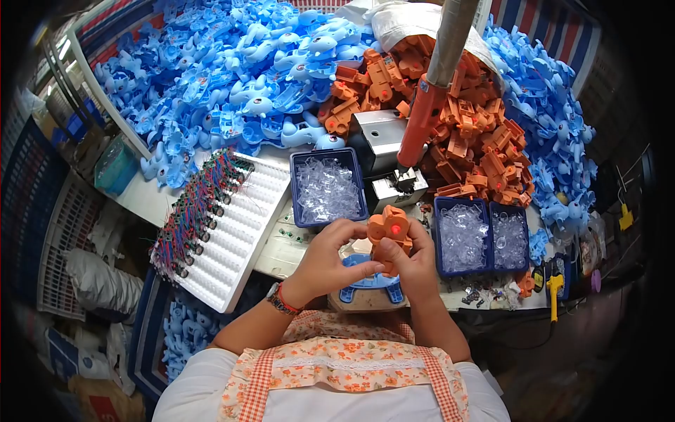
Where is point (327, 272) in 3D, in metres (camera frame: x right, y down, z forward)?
(0.002, 0.086, 0.259)

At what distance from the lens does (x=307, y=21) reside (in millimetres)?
447

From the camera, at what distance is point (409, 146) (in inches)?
11.58

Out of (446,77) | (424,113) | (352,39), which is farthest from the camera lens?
(352,39)

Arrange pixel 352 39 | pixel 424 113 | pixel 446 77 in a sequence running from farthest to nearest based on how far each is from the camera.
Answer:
pixel 352 39
pixel 424 113
pixel 446 77

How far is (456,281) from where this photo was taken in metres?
0.39

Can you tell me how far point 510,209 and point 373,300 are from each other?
415 millimetres

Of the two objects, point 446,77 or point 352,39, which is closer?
point 446,77

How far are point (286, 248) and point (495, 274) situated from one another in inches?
20.11

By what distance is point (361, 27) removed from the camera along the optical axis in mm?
515

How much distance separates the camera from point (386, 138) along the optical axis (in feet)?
1.28

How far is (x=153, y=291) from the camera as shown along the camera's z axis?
26.41 inches

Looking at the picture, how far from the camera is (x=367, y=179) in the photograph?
0.42 meters

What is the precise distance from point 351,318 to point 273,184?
342mm

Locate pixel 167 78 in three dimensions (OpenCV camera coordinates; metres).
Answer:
(-0.665, -0.527, 0.609)

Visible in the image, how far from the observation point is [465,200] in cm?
41.0

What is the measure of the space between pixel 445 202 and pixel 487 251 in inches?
6.00

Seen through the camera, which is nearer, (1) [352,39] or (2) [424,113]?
(2) [424,113]

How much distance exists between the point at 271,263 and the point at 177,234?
22.4 centimetres

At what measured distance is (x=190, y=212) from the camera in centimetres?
41.4

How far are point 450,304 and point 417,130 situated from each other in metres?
0.36

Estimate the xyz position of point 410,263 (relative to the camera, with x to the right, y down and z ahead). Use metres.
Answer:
(0.102, 0.072, 0.239)
